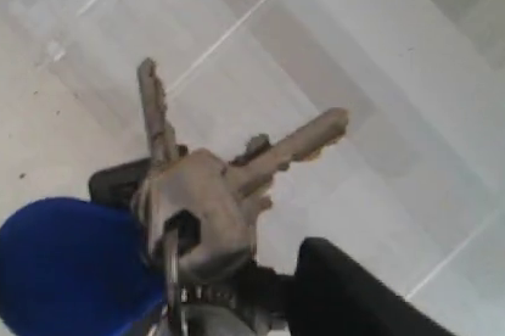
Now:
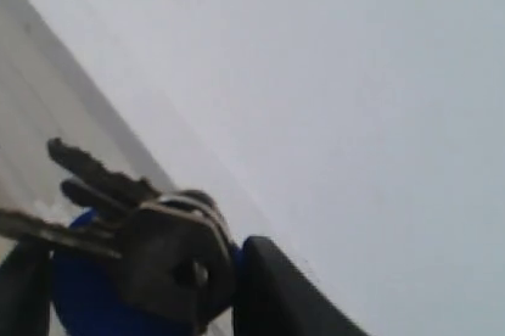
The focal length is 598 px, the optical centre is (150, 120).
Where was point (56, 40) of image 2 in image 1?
out of view
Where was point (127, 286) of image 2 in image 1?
on the gripper
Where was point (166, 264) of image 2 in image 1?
on the gripper
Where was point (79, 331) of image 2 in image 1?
on the gripper
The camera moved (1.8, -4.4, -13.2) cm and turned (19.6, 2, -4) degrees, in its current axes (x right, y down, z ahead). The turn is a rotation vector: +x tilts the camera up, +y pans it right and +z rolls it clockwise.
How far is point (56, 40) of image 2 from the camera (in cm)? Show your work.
In image 1: out of view, so can't triangulate
Depth ≈ 20.8 cm
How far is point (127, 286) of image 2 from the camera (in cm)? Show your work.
In image 1: it moves with the camera, so can't triangulate
Depth ≈ 10.0 cm
